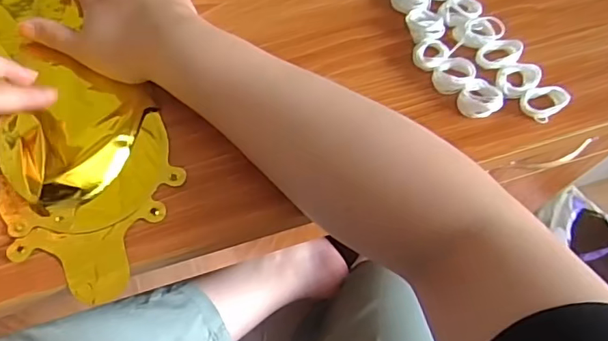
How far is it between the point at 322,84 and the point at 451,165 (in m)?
0.09

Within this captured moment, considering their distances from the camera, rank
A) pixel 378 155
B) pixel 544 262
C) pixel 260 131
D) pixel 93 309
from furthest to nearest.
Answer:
pixel 93 309 > pixel 260 131 > pixel 378 155 > pixel 544 262

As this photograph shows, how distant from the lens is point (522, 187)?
72.5 centimetres

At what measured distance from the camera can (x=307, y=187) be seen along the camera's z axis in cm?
34.8

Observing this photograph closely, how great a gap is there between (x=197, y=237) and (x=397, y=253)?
0.13 m

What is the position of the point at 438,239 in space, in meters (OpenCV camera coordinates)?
(0.071, 0.037, 0.293)

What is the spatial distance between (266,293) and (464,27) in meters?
0.35

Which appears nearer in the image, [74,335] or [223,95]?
[223,95]

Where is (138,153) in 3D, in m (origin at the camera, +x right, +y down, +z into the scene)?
(-0.120, -0.013, 0.370)

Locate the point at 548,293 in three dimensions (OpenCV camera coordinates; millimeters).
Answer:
(113, 58, 261)

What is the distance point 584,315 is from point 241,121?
0.22 m

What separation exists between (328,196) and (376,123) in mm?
56

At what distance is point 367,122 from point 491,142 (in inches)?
4.91

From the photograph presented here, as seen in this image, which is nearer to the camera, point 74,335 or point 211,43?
point 211,43

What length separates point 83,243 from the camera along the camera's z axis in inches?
13.29

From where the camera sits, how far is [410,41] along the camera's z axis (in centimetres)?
43.0

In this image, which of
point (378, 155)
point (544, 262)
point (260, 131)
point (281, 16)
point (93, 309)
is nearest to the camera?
point (544, 262)

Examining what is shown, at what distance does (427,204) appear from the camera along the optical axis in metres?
0.30

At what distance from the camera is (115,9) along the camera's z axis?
14.97 inches

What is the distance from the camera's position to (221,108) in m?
0.36

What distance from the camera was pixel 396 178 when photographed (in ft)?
1.03

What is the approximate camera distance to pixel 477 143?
404 mm

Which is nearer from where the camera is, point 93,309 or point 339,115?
point 339,115
